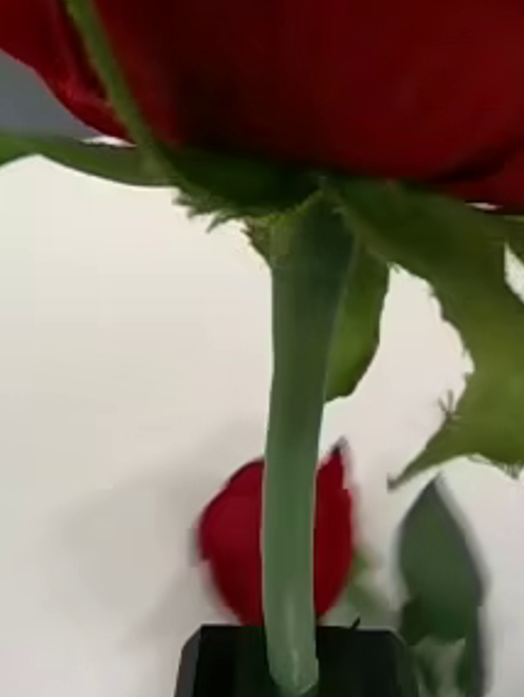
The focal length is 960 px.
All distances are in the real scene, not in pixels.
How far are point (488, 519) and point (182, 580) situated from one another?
17.4 centimetres

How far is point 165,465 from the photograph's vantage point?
0.480m

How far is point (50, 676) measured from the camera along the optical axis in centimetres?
40.8

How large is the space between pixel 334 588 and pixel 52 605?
4.62 inches

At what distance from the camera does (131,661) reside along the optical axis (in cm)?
42.2

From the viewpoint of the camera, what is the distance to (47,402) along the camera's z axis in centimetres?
47.7

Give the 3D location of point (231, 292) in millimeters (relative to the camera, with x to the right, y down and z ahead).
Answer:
(-18, -34, 559)

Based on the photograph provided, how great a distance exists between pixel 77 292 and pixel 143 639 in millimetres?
183

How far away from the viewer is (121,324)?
1.704 ft

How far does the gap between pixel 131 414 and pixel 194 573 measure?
0.084 metres

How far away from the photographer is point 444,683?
44.4cm

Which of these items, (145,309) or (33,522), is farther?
(145,309)

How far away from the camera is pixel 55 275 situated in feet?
1.715

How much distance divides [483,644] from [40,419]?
22.9cm

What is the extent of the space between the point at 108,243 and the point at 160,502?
6.23 inches

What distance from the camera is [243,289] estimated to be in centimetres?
56.4

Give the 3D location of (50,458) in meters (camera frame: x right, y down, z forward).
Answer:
(-0.097, 0.049, 0.461)

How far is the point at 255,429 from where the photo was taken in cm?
51.0

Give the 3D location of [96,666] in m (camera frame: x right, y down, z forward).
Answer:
(-0.066, 0.126, 0.416)
